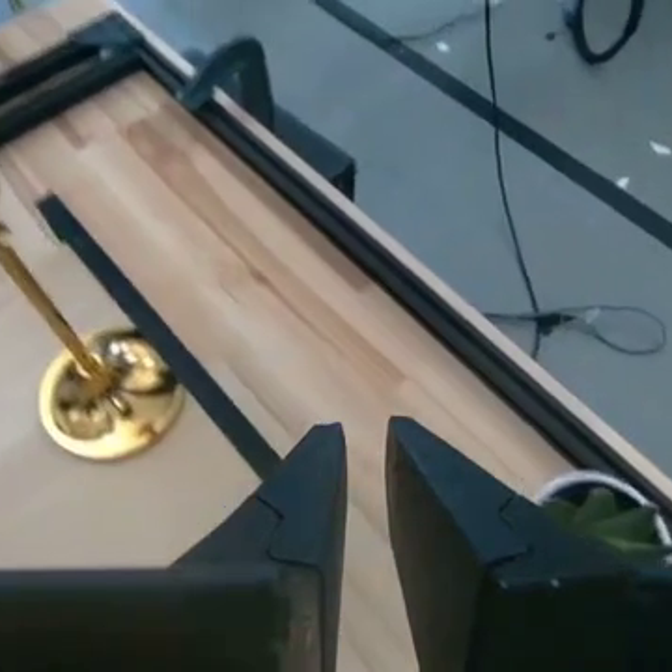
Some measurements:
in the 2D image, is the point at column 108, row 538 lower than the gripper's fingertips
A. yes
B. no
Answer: A
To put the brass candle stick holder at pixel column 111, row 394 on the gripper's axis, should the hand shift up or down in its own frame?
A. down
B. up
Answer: A
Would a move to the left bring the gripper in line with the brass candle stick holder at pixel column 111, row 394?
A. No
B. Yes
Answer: B
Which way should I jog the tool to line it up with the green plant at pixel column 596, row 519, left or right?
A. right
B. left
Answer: A
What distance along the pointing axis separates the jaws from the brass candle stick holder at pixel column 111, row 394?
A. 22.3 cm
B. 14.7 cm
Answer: B
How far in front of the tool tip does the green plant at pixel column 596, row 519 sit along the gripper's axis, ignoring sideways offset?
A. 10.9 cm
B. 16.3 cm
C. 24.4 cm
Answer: B
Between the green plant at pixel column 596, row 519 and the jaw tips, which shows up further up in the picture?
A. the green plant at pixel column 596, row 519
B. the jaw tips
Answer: B
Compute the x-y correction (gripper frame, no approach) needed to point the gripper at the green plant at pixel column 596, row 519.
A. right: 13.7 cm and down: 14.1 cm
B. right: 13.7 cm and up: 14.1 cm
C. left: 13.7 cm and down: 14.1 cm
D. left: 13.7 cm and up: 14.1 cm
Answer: A
